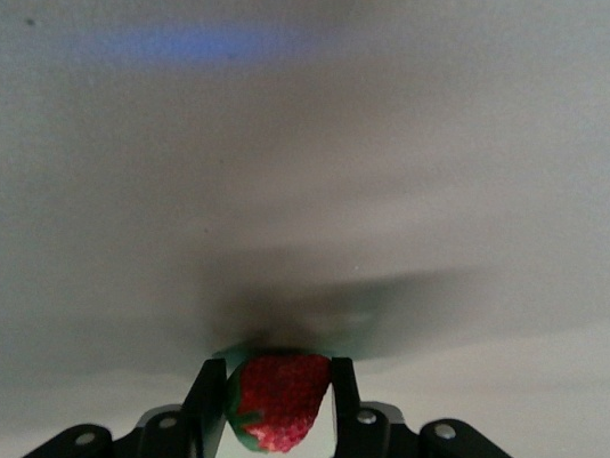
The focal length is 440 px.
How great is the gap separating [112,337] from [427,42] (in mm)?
125

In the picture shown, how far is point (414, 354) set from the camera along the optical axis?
15.4cm

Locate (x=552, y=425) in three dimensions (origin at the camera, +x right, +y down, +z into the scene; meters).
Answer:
(0.111, 0.088, 0.197)

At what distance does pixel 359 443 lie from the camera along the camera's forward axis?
10.5 cm

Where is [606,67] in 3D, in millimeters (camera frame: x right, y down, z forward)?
(60, -32, 86)

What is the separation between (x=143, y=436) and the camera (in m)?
0.11

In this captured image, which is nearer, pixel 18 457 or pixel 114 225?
pixel 114 225

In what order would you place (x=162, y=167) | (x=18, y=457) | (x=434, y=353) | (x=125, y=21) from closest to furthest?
1. (x=125, y=21)
2. (x=162, y=167)
3. (x=434, y=353)
4. (x=18, y=457)

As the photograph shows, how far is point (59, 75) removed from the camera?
0.08 m

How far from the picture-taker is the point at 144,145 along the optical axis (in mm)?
94

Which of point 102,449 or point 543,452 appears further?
point 543,452

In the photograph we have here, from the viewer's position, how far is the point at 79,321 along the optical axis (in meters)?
0.14

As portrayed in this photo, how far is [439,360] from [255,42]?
12.5cm

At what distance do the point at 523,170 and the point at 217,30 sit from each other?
74 millimetres

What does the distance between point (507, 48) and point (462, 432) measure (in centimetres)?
8.7

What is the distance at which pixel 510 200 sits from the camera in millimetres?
108

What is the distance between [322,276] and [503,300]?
0.190 ft

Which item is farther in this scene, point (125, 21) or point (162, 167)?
point (162, 167)

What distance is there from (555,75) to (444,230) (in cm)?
4.4

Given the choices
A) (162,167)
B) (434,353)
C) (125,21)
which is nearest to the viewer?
(125,21)

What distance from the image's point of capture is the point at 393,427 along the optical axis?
119 millimetres

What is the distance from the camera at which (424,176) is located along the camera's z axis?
102mm

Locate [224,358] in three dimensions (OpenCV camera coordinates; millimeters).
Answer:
(-28, 44, 151)
